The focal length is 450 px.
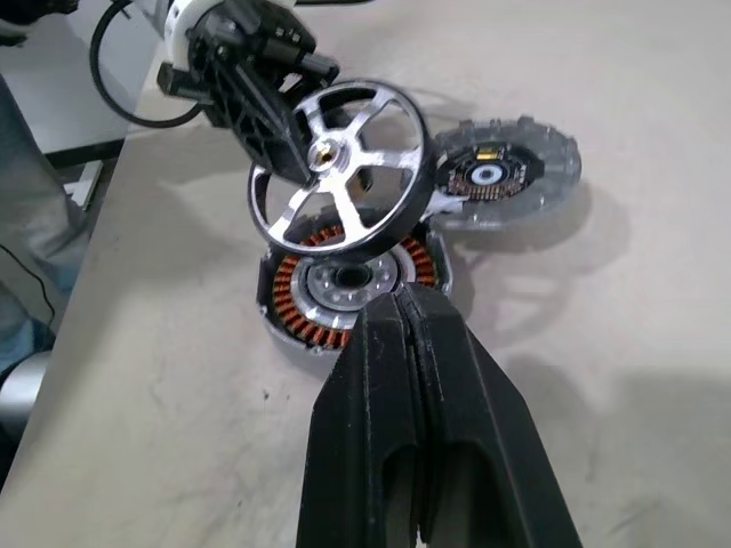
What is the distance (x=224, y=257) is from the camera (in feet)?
0.872

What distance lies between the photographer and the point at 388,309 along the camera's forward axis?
0.266 feet

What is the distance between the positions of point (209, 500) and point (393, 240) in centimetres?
12.6

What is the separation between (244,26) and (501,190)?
0.473ft

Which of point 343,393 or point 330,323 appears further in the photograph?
point 330,323

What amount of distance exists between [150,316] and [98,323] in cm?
3.1

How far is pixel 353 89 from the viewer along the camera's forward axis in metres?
0.196

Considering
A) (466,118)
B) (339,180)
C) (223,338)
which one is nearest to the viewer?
(339,180)

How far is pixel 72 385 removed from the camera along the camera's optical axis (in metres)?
0.223

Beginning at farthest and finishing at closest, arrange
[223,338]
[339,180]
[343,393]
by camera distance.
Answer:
[223,338] > [339,180] > [343,393]

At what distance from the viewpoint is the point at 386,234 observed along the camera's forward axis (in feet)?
0.559

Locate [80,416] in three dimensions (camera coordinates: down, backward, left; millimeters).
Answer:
(67, -210, 132)

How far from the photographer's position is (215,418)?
0.654 ft

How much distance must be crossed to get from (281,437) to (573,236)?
0.571 ft

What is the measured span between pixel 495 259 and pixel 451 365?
0.175 meters

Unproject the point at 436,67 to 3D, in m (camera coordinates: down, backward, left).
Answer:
(-0.167, -0.361, -0.063)

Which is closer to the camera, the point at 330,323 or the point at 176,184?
the point at 330,323

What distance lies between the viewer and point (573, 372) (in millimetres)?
184

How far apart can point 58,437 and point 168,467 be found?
0.061m

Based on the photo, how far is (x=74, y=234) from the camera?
950 millimetres

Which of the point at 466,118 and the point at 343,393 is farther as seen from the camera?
the point at 466,118

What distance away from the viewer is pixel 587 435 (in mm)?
166

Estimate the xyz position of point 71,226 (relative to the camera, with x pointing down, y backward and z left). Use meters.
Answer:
(-0.101, -0.945, 0.612)
